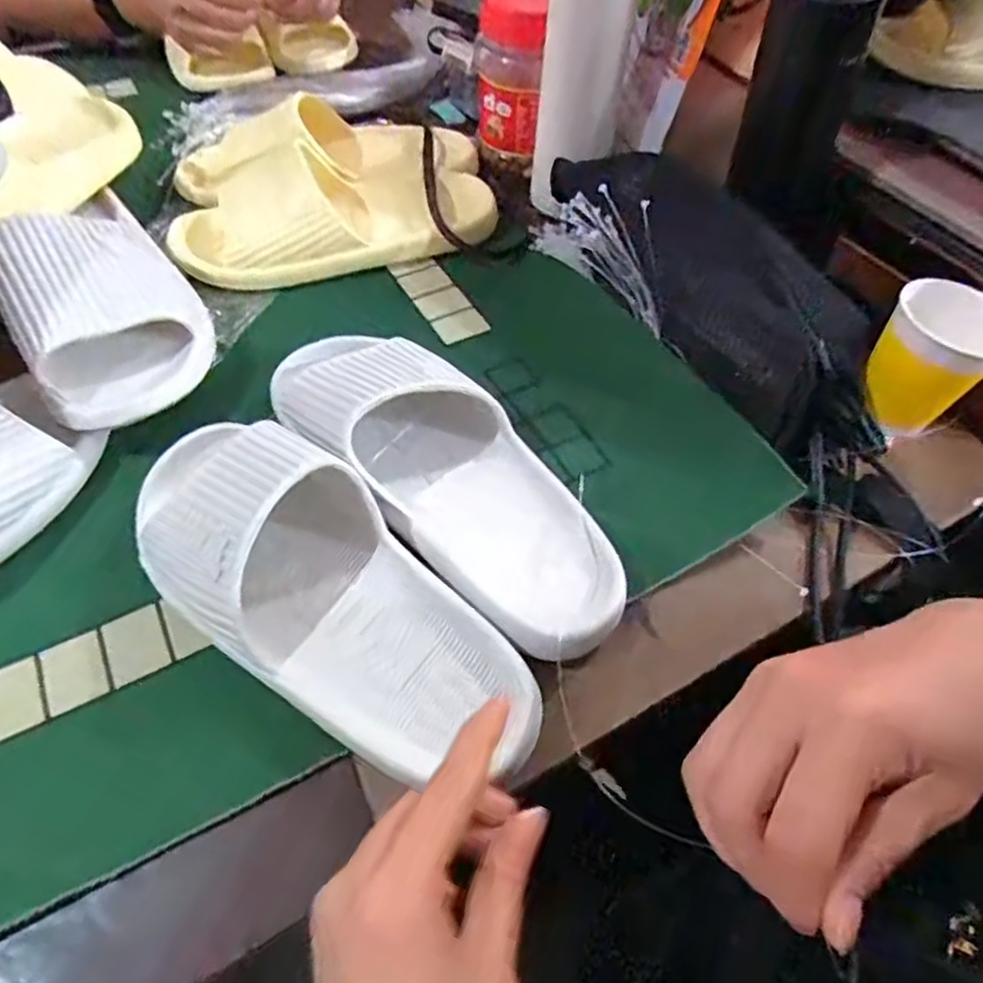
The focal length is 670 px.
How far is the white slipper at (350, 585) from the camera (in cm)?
33.6
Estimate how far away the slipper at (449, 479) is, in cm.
38.3
